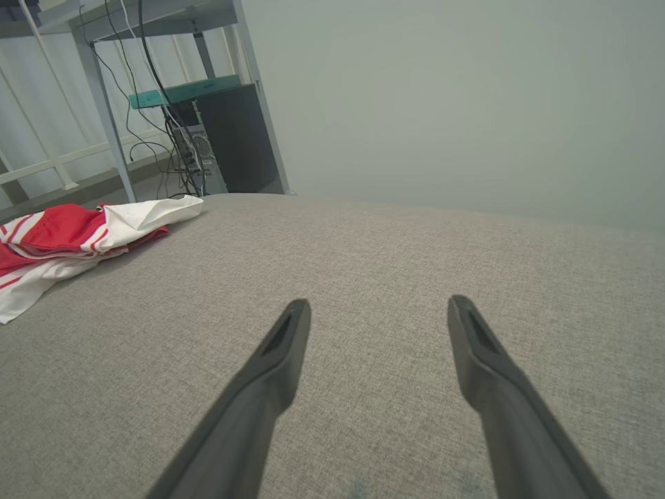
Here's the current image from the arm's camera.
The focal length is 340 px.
Which sits closer to the camera, the surface at column 12, row 77 or the garment at column 55, row 243, in this frame? Answer in a sentence.
Out of the surface at column 12, row 77 and the garment at column 55, row 243, closest to the camera is the garment at column 55, row 243.
Which has more distance from the camera: the surface at column 53, row 186 or the surface at column 269, row 276? Answer in a sentence.
Of the two, the surface at column 269, row 276 and the surface at column 53, row 186, the farther is the surface at column 53, row 186.
How far away does the surface at column 497, row 319 sit from the point where this was shot? Answer in a sentence.
The surface at column 497, row 319 lies at roughly 8.1 in from the camera.
ok so the surface at column 663, row 25 and the surface at column 490, row 419, which one is further away from the camera in this shot
Answer in a sentence.
Measured from the camera, the farther of the surface at column 663, row 25 and the surface at column 490, row 419 is the surface at column 663, row 25.
From where this photo was taken, how far away is the surface at column 590, row 18? Answer in a sentence.
The distance from the camera to the surface at column 590, row 18 is 17.3 in.
What is the Euclidean distance between the surface at column 12, row 77 and the garment at column 55, row 243? Answer in a sentence.
The real-world distance between the surface at column 12, row 77 and the garment at column 55, row 243 is approximately 72.5 in.
